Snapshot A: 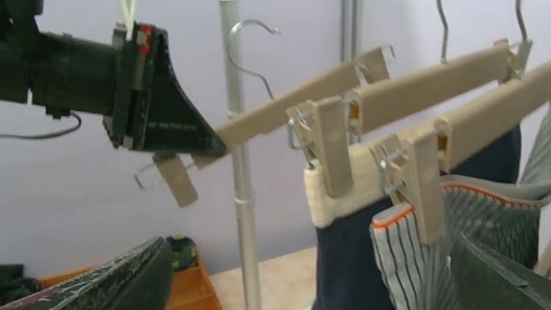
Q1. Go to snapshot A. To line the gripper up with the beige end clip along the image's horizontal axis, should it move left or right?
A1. right

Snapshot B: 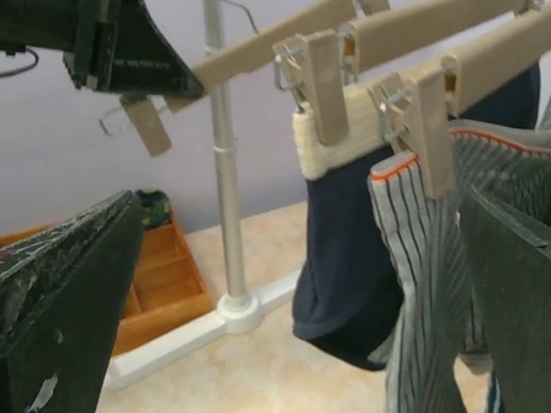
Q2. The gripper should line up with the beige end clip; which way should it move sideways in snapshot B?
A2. right

